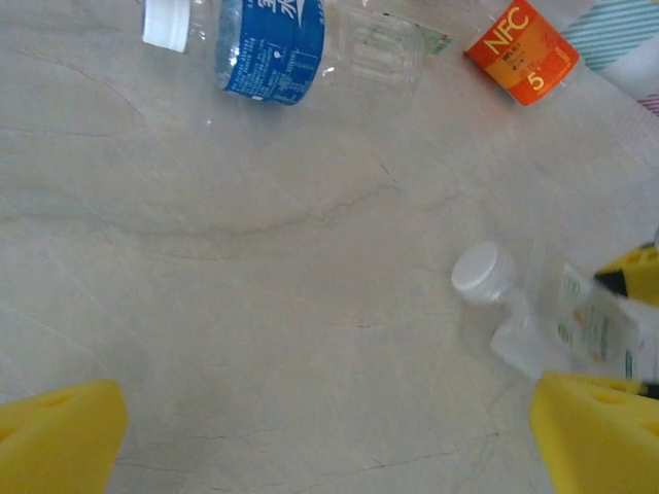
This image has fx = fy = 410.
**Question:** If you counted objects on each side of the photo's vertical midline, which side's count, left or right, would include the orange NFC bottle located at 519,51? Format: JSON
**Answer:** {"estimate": "right"}

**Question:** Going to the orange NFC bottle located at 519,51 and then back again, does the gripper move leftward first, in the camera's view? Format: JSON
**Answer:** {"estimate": "no"}

